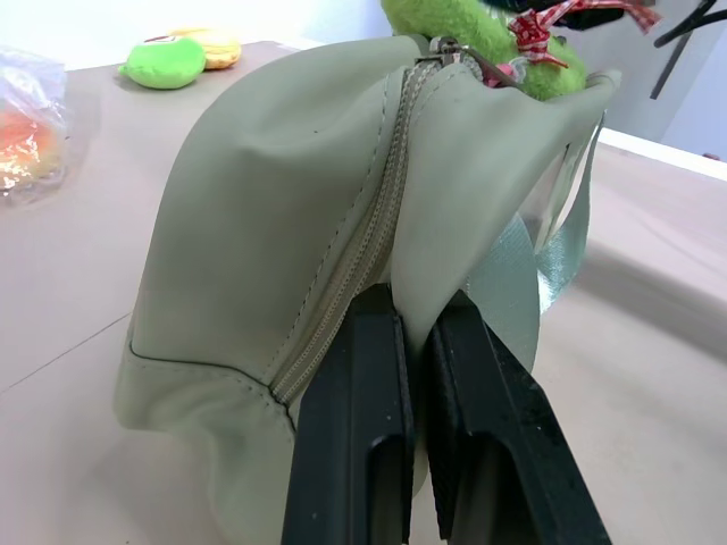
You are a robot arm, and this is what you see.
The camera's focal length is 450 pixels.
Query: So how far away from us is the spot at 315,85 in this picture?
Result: 10.9 centimeters
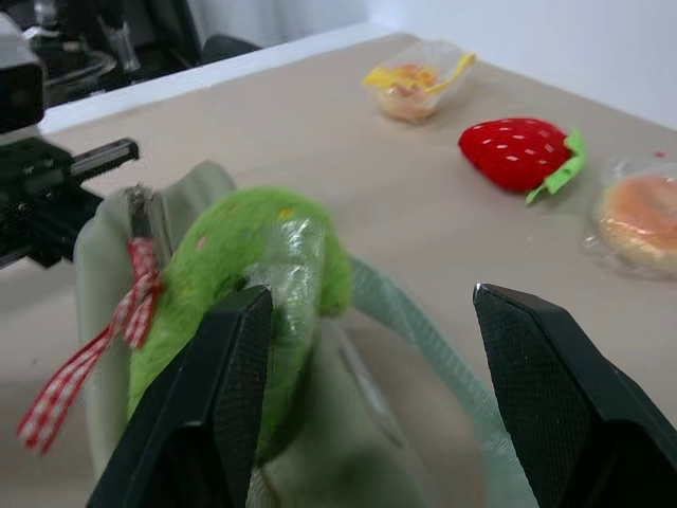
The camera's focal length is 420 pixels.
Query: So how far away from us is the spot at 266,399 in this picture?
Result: 10.0 centimeters
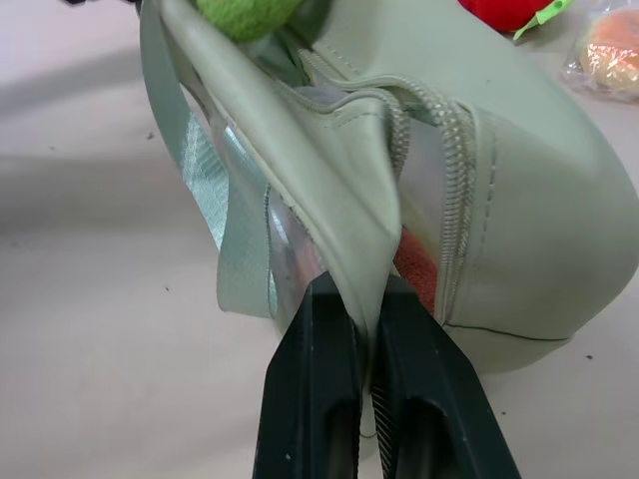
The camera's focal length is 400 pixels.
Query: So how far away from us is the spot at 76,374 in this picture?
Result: 20.2 centimeters
